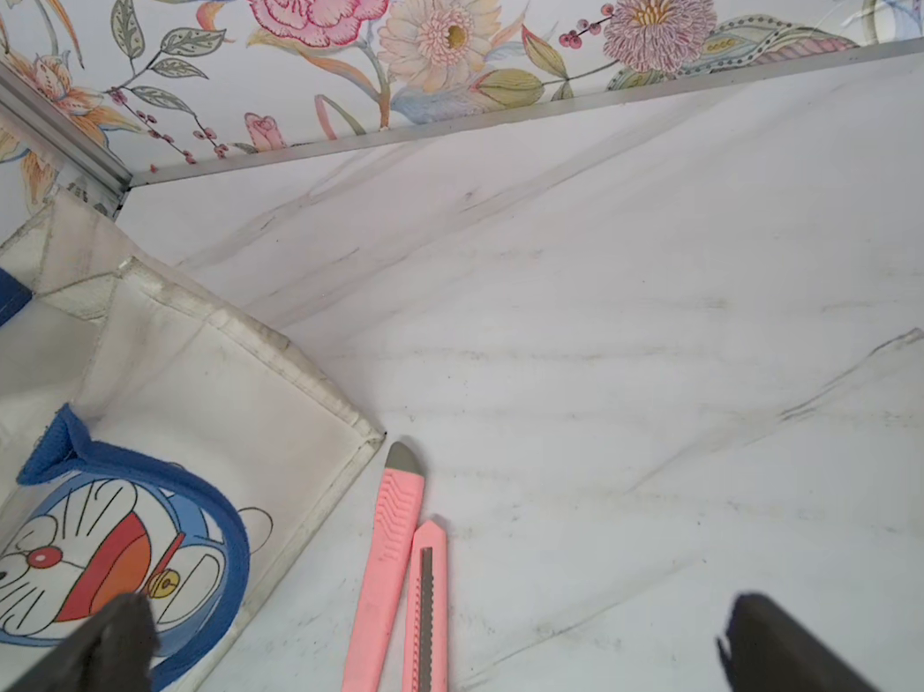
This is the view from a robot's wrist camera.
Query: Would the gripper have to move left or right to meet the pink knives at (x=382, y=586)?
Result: The answer is left.
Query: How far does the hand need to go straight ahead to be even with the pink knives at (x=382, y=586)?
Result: 21.2 centimeters ahead.
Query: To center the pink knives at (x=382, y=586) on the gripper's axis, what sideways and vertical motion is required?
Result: Move the gripper 3.8 centimeters left and 25.3 centimeters down.
